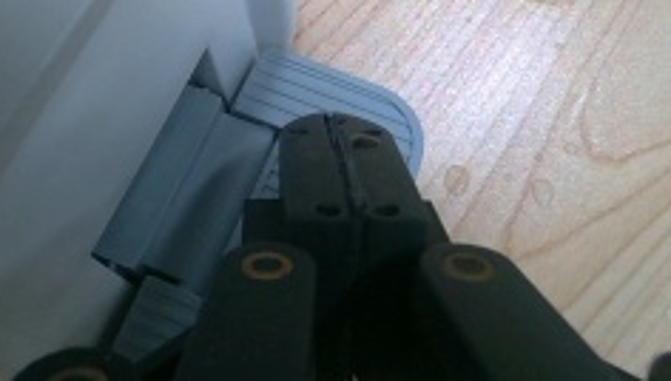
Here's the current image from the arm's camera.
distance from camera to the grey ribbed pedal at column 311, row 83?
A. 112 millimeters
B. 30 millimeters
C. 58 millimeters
A
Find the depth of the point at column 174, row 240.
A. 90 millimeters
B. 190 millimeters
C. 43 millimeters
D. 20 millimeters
A
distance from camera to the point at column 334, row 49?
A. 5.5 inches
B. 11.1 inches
A
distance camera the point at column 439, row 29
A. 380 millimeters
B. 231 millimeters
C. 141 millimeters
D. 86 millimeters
C
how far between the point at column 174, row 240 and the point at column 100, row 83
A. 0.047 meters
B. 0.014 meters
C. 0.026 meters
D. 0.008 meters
C
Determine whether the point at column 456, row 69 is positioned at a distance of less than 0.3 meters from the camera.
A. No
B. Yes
B
